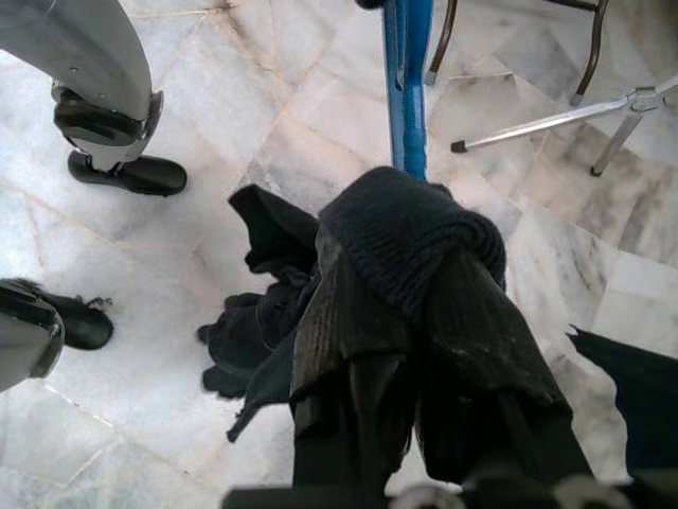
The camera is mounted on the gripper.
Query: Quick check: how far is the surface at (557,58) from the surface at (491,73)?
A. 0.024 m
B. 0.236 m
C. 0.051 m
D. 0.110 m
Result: B. 0.236 m
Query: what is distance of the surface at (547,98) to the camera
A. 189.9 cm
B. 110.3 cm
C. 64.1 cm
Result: B. 110.3 cm
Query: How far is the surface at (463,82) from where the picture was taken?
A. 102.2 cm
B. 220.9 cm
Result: A. 102.2 cm
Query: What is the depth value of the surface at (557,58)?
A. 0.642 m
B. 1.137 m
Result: B. 1.137 m
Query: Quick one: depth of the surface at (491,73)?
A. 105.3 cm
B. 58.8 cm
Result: A. 105.3 cm
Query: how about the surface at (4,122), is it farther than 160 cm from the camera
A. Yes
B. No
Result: B. No
